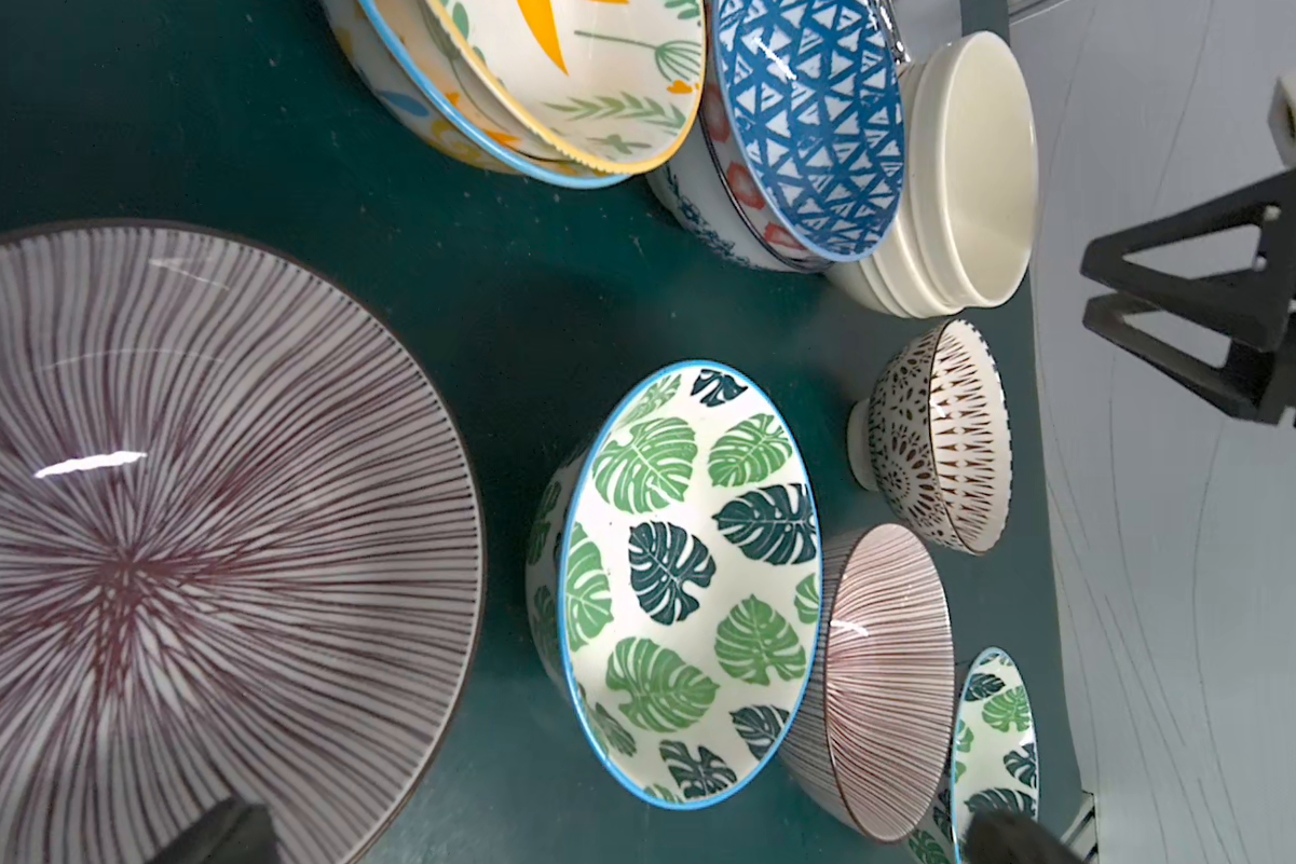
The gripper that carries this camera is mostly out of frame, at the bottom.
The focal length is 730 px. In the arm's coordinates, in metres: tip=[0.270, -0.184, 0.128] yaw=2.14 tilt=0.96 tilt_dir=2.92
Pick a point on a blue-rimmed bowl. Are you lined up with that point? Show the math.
Blue-rimmed bowl: at (671, 549)
Where the gripper would land if it went straight down: (371, 749)
Gap right in the picture ≈ 0.132 m
Gap up in the picture ≈ 0.037 m
Picture right, in the arm's axes = (cos(yaw), sin(yaw)) = (cos(2.14), sin(2.14)) = (-0.539, 0.842)
Picture up, in the arm's axes = (-sin(yaw), cos(yaw)) = (-0.842, -0.539)
Move = gap right * picture right + gap up * picture up = 0.132 * (-0.539, 0.842) + 0.037 * (-0.842, -0.539) = (-0.102, 0.091) m
Goal = tip + move = (0.270, -0.184) + (-0.102, 0.091) = (0.168, -0.093) m
Length of the move = sqrt((-0.102)^2 + 0.091^2) = 0.137 m
Lined up (within 0.02 m)? 0.137 >= 0.02, so no
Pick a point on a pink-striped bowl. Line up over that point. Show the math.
Pink-striped bowl: at (865, 746)
Where the gripper would land if it went straight down: (371, 749)
Gap right in the picture ≈ 0.240 m
Gap up in the picture ≈ -0.044 m
Picture right, in the arm's axes = (cos(yaw), sin(yaw)) = (cos(2.14), sin(2.14)) = (-0.539, 0.842)
Picture up, in the arm's axes = (-sin(yaw), cos(yaw)) = (-0.842, -0.539)
Move = gap right * picture right + gap up * picture up = 0.240 * (-0.539, 0.842) + (-0.044) * (-0.842, -0.539) = (-0.092, 0.226) m
Goal = tip + move = (0.270, -0.184) + (-0.092, 0.226) = (0.178, 0.042) m
Length of the move = sqrt((-0.092)^2 + 0.226^2) = 0.244 m
Lined up already (within 0.02 m)? 0.244 >= 0.02, so no
